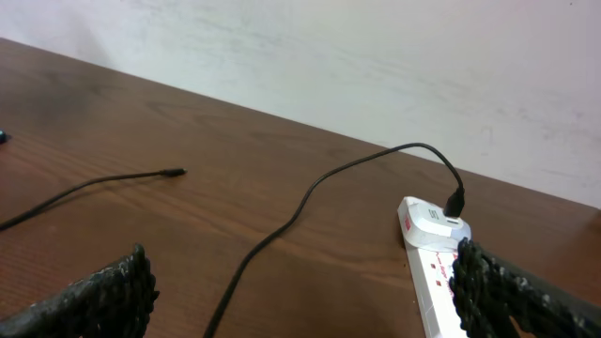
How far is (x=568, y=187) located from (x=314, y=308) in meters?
0.632

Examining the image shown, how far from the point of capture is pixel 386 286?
311 millimetres

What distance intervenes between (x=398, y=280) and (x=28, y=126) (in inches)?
20.03

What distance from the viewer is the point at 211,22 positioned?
0.548 m

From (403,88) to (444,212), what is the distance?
0.290 m

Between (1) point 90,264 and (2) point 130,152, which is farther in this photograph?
(2) point 130,152

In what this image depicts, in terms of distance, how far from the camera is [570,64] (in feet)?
1.653

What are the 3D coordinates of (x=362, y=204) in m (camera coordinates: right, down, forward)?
(0.089, 0.051, 0.424)

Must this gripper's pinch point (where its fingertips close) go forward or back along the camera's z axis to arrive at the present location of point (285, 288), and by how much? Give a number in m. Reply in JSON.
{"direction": "forward", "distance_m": 0.188}

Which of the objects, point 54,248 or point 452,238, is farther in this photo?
point 452,238

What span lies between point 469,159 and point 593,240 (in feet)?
0.732

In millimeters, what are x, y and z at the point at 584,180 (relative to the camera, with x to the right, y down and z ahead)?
(565, 26, 595)

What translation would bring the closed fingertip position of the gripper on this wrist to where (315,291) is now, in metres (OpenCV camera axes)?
(0.017, 0.082, 0.193)

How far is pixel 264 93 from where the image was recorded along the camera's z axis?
600mm

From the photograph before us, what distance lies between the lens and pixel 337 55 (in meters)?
0.549

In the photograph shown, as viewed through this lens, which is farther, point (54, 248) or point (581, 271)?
point (581, 271)

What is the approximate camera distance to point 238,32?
0.551 metres

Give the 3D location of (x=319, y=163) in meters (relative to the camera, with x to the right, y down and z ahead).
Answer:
(0.035, -0.006, 0.492)

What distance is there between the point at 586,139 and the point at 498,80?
20.7 cm

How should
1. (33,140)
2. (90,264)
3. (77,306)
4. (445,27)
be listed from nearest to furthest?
1. (77,306)
2. (90,264)
3. (33,140)
4. (445,27)

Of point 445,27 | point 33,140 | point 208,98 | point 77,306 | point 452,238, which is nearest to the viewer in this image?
point 77,306

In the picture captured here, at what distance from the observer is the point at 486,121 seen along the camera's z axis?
22.39 inches

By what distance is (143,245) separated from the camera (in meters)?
0.287

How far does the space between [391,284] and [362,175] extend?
0.208 m

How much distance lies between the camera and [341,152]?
0.541m

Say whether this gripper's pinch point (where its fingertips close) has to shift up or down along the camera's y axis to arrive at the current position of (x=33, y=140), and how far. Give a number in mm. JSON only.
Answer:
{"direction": "up", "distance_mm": 70}

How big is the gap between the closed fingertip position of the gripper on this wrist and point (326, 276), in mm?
226
